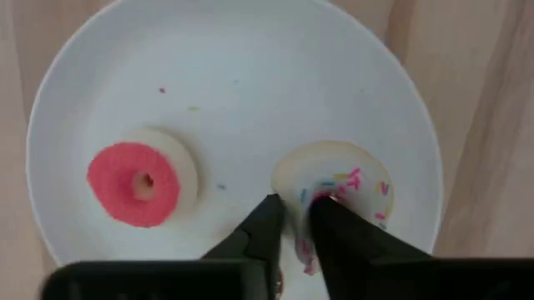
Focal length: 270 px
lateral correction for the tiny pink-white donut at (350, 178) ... right 0.021 m
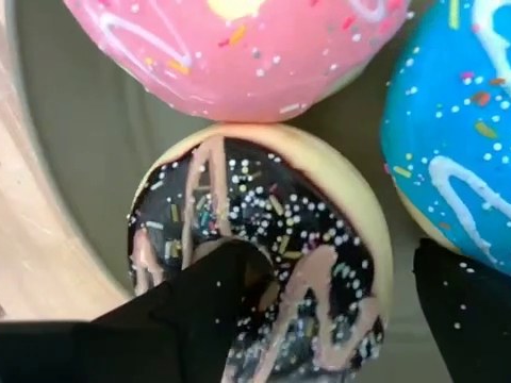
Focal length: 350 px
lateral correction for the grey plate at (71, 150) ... left 0.097 m
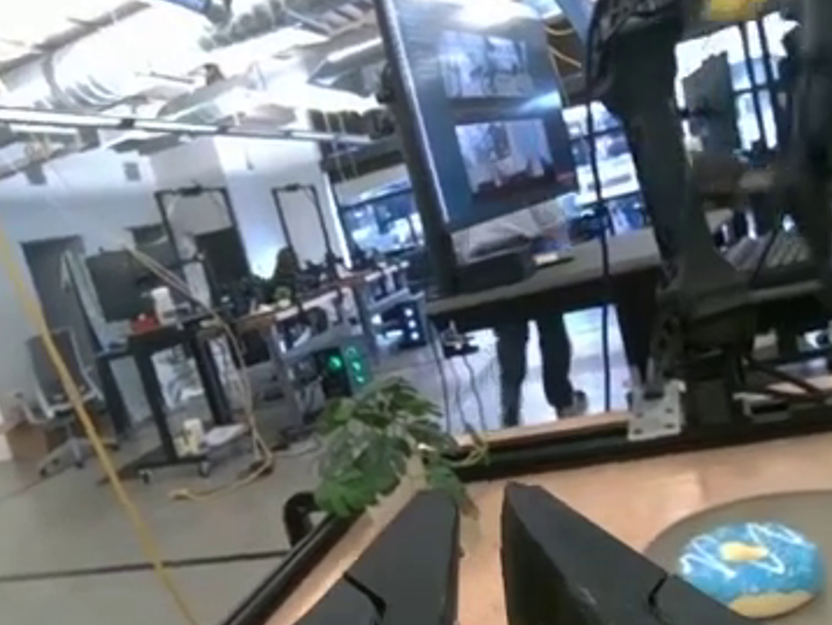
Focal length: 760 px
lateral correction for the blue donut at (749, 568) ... right 0.198 m
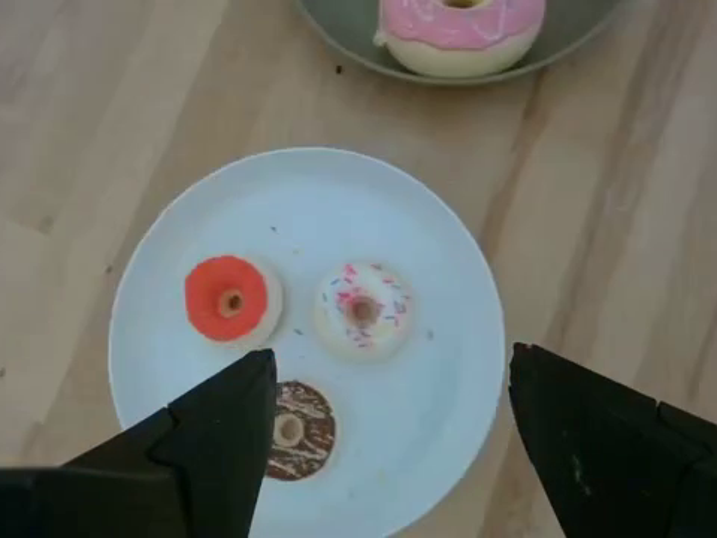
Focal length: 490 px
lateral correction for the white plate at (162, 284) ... left 0.109 m
